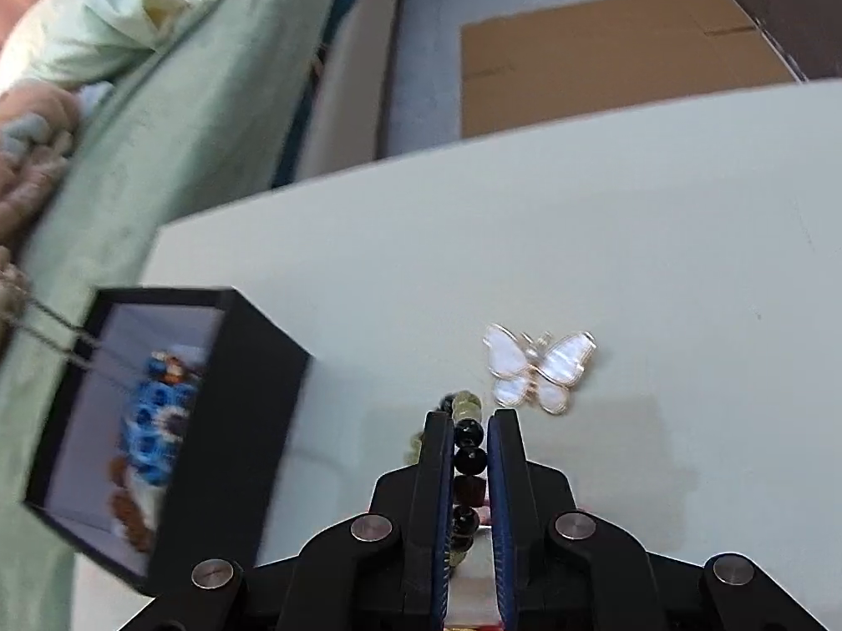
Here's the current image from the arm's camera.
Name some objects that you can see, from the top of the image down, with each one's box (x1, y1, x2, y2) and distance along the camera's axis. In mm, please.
1. black box: [24, 288, 309, 594]; 175 mm
2. white butterfly brooch: [484, 325, 596, 415]; 186 mm

